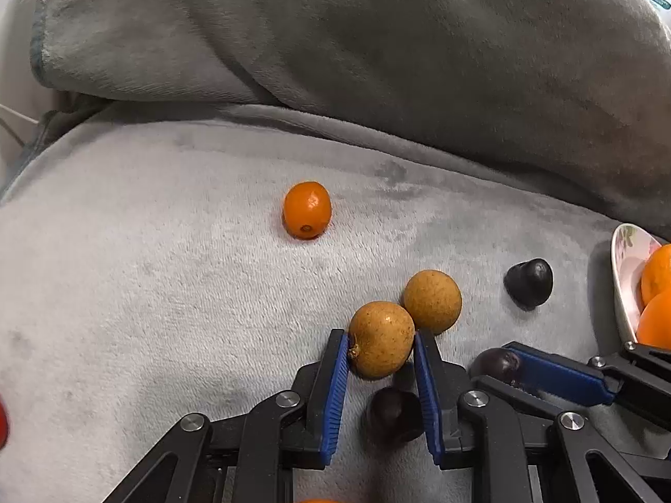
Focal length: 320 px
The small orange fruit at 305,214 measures 1 inch across.
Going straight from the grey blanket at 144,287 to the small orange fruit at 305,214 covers 3 inches.
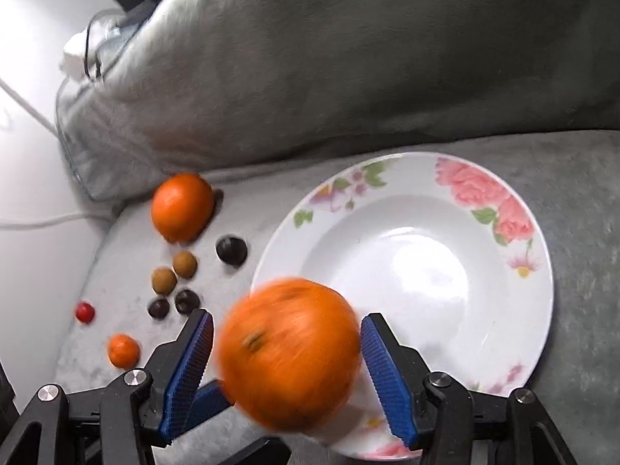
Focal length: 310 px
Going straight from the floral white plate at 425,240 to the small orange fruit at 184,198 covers 9 inches.
